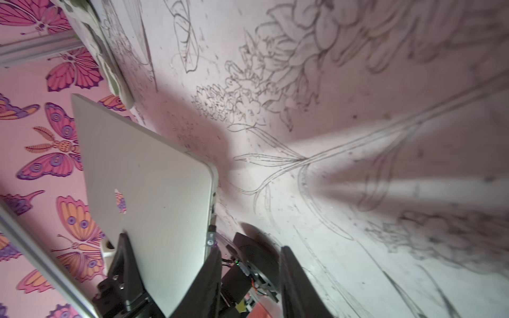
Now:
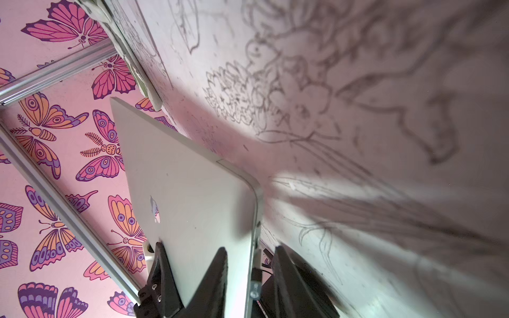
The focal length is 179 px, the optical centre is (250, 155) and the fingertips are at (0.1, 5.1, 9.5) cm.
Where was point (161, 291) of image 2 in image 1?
[124, 279]
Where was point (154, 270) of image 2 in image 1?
[115, 262]
